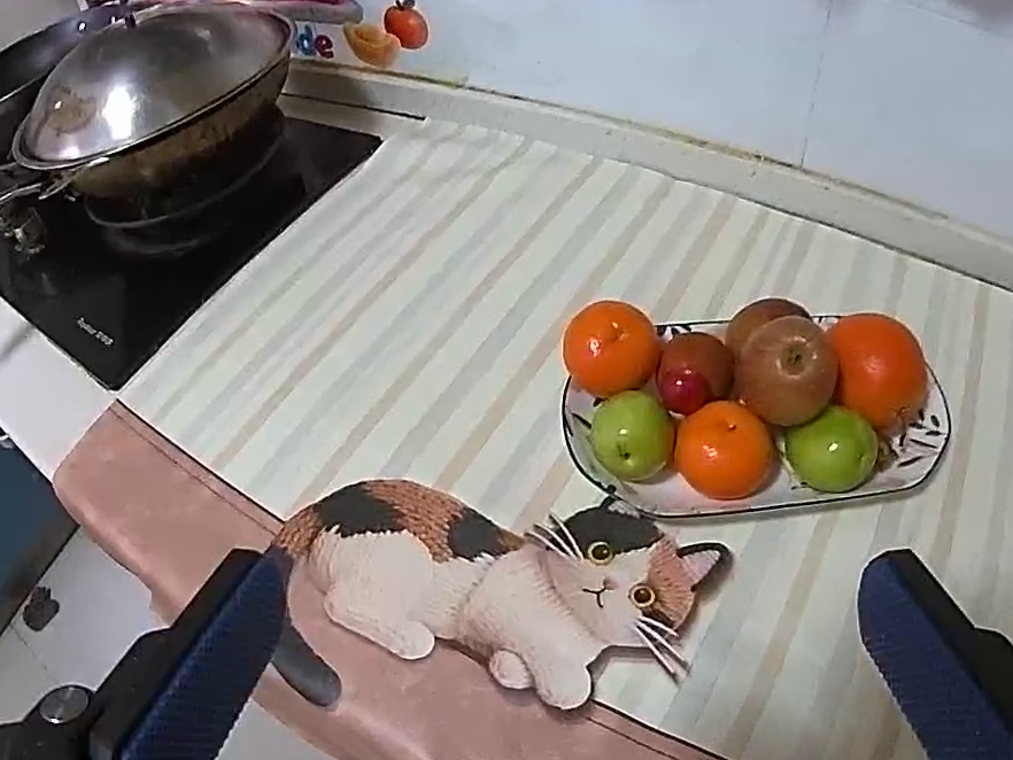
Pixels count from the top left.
**Question:** Mirror the photo across its vertical centre line. From the small dark-red fruit at (x=693, y=374), which way is the lidded steel wok now, right or left?
**Answer:** right

**Question:** Suppose the lidded steel wok gets packed so it sits right over the small dark-red fruit at (x=693, y=374). In the photo, does the lidded steel wok move right or left?
**Answer:** right

